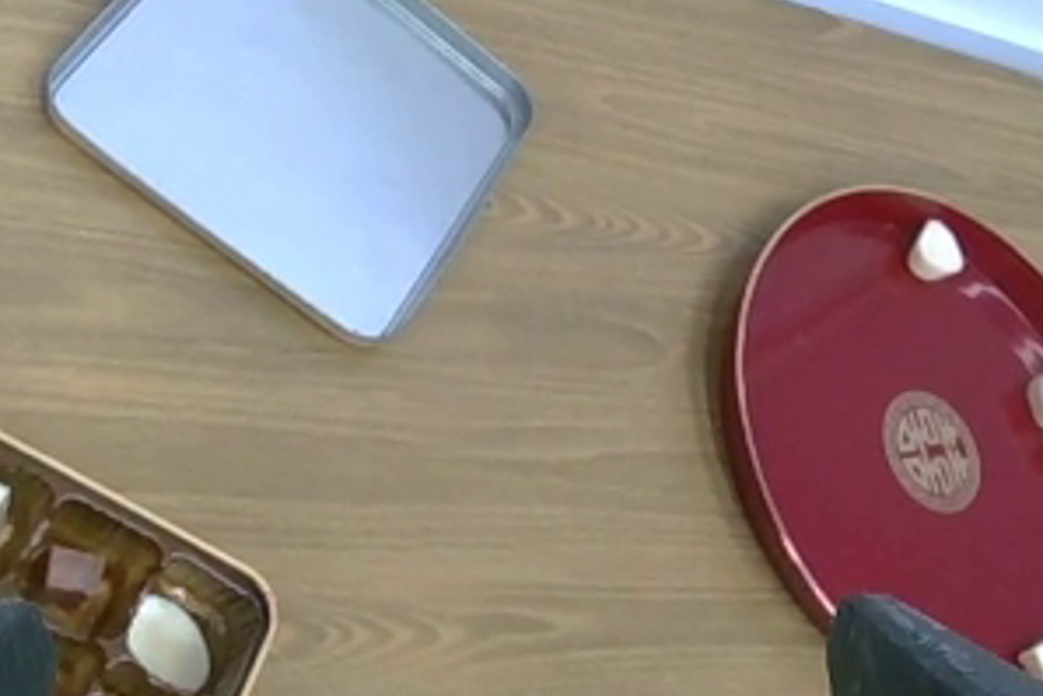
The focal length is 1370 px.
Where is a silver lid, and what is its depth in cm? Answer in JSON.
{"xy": [288, 106], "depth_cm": 63.7}
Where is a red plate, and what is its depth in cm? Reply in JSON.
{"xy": [824, 491], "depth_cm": 70.7}
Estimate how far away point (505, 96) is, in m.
0.695
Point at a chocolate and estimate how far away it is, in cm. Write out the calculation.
Pixel: (169, 641)
Endpoints: (133, 608), (204, 680)
Apparent span = sqrt((204 - 133)^2 + (680 - 608)^2) = 101 px
Actual span: about 3.7 cm
Depth = focal length * actual span / apparent span = 1370 * 3.7 / 101 = 50.2 cm
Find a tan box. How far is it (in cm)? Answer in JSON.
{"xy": [43, 473], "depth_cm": 47.3}
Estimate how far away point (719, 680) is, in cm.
64.6
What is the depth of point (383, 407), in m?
0.609
